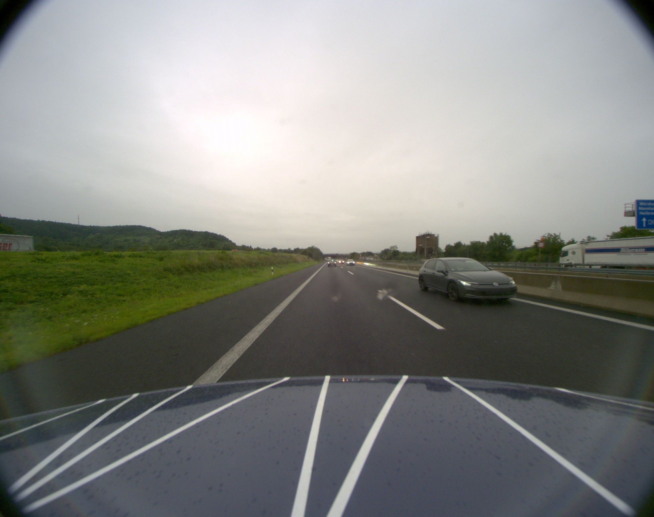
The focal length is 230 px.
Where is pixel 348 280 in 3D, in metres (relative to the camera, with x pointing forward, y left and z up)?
(17.28, -1.55, -1.47)

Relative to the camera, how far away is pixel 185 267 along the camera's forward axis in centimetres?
1569

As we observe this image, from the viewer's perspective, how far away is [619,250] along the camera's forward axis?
982 inches

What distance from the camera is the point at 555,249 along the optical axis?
54412 millimetres

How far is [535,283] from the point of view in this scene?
26.6 ft

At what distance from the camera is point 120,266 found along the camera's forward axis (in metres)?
12.9

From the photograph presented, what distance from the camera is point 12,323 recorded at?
6.09 m

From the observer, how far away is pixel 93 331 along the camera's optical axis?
562 cm

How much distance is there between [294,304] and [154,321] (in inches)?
166

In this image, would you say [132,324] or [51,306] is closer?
[132,324]

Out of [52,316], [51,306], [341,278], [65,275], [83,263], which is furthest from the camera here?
[341,278]

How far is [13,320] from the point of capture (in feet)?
20.2

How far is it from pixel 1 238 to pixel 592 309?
165 ft

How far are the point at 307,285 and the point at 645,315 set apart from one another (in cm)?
1278

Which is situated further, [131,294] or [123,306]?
[131,294]

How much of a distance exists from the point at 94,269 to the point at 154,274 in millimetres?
2472

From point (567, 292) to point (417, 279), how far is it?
16.2 feet

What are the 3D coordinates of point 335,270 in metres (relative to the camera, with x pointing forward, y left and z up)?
(32.21, -0.95, -1.29)

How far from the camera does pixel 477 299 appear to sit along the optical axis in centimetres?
807

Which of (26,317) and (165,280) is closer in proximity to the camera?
(26,317)

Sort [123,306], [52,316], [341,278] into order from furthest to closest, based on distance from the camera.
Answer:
[341,278], [123,306], [52,316]

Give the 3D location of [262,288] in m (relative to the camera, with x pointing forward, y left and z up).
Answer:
(13.68, 3.94, -1.65)

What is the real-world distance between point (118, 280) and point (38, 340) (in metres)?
6.55
